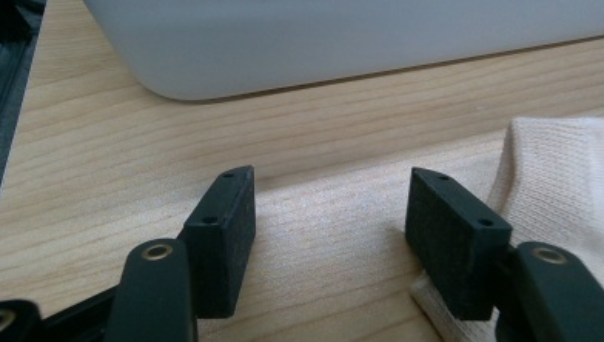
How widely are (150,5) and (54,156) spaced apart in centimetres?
6.8

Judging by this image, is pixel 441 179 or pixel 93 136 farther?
pixel 93 136

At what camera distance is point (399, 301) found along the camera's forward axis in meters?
0.10

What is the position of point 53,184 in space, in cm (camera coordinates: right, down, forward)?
(-8.8, 0.5, 11.7)

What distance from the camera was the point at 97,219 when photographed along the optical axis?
0.11 meters

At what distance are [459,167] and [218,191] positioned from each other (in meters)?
0.09

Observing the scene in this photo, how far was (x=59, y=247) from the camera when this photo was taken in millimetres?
106

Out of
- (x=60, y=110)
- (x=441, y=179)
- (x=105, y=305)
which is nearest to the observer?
(x=105, y=305)

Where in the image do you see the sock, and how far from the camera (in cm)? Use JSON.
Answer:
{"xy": [566, 181], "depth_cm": 9.4}

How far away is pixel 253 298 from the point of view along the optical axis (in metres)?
0.10

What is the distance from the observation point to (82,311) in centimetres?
6.0

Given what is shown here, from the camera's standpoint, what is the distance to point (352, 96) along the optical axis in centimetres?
14.2

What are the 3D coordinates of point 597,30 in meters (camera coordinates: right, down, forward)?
(0.137, -0.066, 0.156)

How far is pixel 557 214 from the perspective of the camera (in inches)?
3.71

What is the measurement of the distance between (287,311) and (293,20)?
9.3 centimetres

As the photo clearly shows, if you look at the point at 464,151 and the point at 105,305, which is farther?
the point at 464,151

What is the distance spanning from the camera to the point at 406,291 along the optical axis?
101 millimetres

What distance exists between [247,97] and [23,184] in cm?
8.6
